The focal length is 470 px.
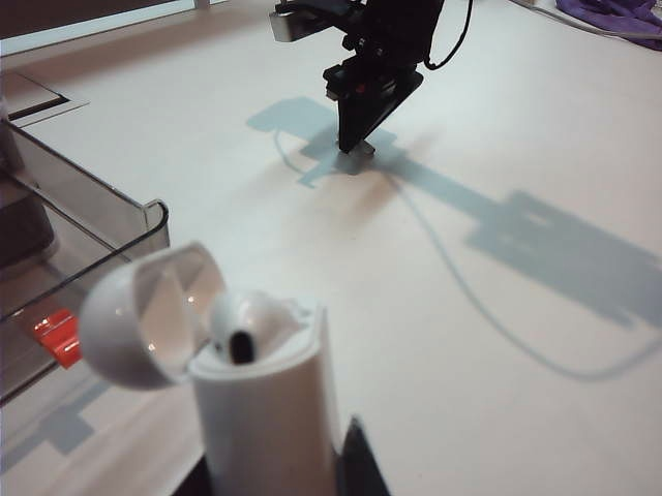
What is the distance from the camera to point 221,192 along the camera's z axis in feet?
1.273

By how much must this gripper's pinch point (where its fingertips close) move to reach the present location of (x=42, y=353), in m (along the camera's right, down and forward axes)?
(-0.109, 0.004, 0.092)

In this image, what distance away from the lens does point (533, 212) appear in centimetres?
41.7

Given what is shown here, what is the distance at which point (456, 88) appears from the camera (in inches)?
23.88

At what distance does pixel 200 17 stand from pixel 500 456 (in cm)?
70.1

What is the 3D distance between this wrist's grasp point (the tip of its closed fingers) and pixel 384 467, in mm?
160

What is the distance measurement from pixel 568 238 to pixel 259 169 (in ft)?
0.890

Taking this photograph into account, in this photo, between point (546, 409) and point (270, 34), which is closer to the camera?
point (546, 409)

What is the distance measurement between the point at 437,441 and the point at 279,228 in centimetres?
19.0

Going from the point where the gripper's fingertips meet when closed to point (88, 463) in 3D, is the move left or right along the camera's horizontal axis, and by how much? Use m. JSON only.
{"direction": "left", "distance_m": 0.109}

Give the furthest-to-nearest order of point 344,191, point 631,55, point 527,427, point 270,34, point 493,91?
point 631,55 > point 270,34 > point 493,91 > point 344,191 > point 527,427

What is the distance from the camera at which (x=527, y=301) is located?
332 millimetres

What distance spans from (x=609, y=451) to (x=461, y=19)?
0.785 m

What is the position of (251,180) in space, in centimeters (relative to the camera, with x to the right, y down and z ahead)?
(-7.6, -6.0, 40.7)

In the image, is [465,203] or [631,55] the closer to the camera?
[465,203]

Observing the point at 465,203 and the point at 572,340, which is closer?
the point at 572,340

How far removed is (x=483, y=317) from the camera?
1.040ft

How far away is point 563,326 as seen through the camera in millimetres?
319

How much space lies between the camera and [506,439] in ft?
0.829

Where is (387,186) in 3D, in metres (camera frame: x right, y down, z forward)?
(0.043, -0.057, 0.423)

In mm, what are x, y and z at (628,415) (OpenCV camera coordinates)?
(167, 97, 272)

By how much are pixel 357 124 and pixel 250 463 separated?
0.379 m

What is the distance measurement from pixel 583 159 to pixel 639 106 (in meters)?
0.214

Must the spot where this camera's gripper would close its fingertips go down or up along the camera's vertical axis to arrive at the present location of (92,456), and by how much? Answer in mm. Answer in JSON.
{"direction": "down", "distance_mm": 61}

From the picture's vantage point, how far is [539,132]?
0.536 metres

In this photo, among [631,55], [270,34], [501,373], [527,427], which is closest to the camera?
[527,427]

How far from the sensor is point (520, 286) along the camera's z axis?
0.343m
